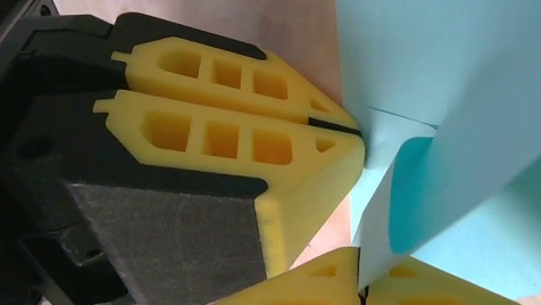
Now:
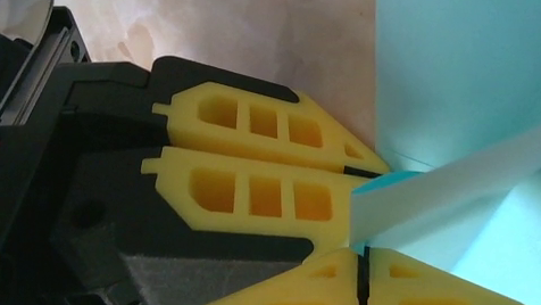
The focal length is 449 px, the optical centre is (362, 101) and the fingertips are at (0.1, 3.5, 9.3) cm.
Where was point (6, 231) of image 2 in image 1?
out of view
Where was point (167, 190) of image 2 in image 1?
[118, 128]
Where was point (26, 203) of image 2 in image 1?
out of view
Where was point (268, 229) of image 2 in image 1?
[221, 168]
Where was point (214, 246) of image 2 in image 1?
[162, 179]
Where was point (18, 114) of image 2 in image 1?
out of view
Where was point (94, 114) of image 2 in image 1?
[52, 58]
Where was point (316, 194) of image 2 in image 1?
[276, 140]
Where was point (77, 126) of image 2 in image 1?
[35, 71]
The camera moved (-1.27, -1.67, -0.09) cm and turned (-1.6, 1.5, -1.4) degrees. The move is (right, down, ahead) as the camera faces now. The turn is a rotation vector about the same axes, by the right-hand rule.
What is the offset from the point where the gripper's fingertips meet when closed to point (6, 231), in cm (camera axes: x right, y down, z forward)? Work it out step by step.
Match in image 1: out of view, so can't triangulate
Depth by eye ≈ 7.5 cm
Right of the camera = (x - centre x) × depth / focal length = (6 - 362) × 7.5 / 449 = -5.9 cm
Down from the camera = (y - centre y) × depth / focal length = (231 - 101) × 7.5 / 449 = 2.2 cm
Offset = (right, down, depth) - fingertips = (-5.9, 2.2, 7.5) - (0.1, 3.5, 9.3) = (-6.0, -1.3, -1.8) cm
Between the fingers? no
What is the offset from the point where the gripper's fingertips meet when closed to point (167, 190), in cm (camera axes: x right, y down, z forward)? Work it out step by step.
Match in image 1: (118, 128)
Lens distortion: small
Without the rotation = (118, 128) rotated by (1.6, -1.5, 1.4) degrees = (102, 110)
Parallax in y = 110 - 190 = -80 px
Pixels from centre = 110 - 101 = 9 px
Depth = (focal length × move down - pixels from centre × move ahead) / parallax = (449 × (-1.67) - 9 × (-0.09)) / (-80) = (-749.83 - (-0.81)) / (-80) = -749.02 / (-80) = 9.4 cm
Right of the camera = (x - centre x) × depth / focal length = (167 - 362) × 9.4 / 449 = -4.1 cm
Down from the camera = (y - centre y) × depth / focal length = (190 - 101) × 9.4 / 449 = 1.9 cm
Offset = (right, down, depth) - fingertips = (-4.1, 1.9, 9.4) - (0.1, 3.5, 9.3) = (-4.2, -1.6, 0.1) cm
Between the fingers? maybe
